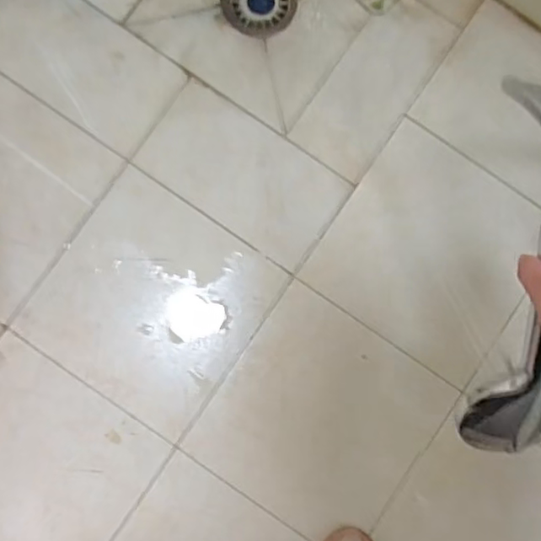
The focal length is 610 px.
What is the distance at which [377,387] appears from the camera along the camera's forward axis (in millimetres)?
892

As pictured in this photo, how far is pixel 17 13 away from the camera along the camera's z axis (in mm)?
882

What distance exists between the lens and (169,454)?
0.86 metres

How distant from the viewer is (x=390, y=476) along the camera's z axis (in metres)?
0.90

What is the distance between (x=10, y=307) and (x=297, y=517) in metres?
0.52

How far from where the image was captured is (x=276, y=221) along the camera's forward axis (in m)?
0.90

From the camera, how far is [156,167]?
893 millimetres

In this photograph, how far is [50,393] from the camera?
2.790ft

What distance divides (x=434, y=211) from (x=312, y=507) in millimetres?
479

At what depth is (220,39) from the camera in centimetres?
90.9

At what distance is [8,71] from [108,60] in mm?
144

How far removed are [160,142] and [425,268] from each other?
0.44 m

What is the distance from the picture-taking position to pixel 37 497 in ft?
2.73

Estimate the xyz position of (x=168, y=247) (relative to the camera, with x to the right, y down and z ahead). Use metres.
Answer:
(-0.148, -0.034, 0.883)

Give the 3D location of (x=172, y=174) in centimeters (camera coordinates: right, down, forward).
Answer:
(-14.5, -14.3, 89.4)

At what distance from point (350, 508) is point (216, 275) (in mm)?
399

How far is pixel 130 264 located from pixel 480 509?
0.60m

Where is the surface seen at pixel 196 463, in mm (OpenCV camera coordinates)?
(-105, 276, 868)
